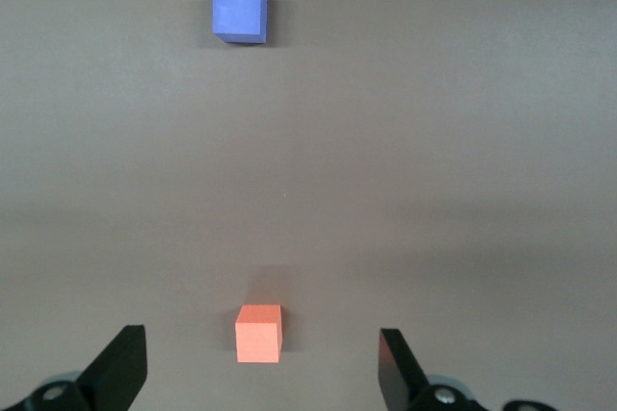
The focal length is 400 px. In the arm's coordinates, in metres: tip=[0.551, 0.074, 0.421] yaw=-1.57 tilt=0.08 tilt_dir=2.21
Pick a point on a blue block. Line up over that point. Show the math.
Blue block: at (238, 1)
Going straight down, the gripper lands at: (301, 184)
Error right in the image ~ -0.072 m
Error up in the image ~ 0.237 m
Image right, in the arm's axes = (cos(yaw), sin(yaw)) = (cos(-1.57), sin(-1.57)) = (0.001, -1.000)
Image up, in the arm's axes = (-sin(yaw), cos(yaw)) = (1.000, 0.001)
Move = error right * image right + error up * image up = -0.072 * (0.001, -1.000) + 0.237 * (1.000, 0.001) = (0.237, 0.072) m
Target = tip + move = (0.551, 0.074) + (0.237, 0.072) = (0.788, 0.146) m
Length of the move = sqrt(0.237**2 + 0.072**2) = 0.248 m
Lined up already (within 0.02 m)? 0.248 >= 0.02, so no
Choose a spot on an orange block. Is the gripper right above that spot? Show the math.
Orange block: at (259, 327)
Going straight down, the gripper lands at: (301, 184)
Error right in the image ~ -0.059 m
Error up in the image ~ -0.199 m
Image right, in the arm's axes = (cos(yaw), sin(yaw)) = (cos(-1.57), sin(-1.57)) = (0.001, -1.000)
Image up, in the arm's axes = (-sin(yaw), cos(yaw)) = (1.000, 0.001)
Move = error right * image right + error up * image up = -0.059 * (0.001, -1.000) + (-0.199) * (1.000, 0.001) = (-0.199, 0.059) m
Target = tip + move = (0.551, 0.074) + (-0.199, 0.059) = (0.352, 0.133) m
Length of the move = sqrt((-0.199)**2 + 0.059**2) = 0.208 m
Lined up (within 0.02 m)? 0.208 >= 0.02, so no
